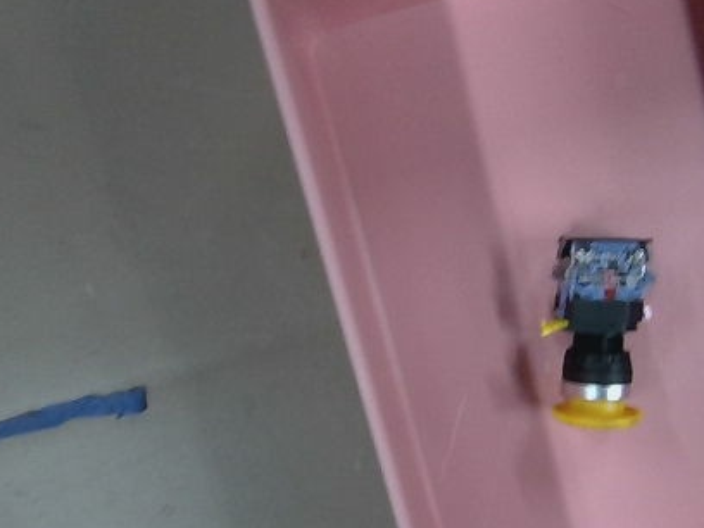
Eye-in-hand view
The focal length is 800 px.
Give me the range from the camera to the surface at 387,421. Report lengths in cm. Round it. 27 cm
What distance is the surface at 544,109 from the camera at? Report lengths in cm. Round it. 34 cm
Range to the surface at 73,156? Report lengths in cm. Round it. 35 cm
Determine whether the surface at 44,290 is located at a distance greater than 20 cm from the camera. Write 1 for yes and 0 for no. 1
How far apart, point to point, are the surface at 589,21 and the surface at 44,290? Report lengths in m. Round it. 0.26 m
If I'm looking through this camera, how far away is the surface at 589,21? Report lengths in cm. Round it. 33 cm
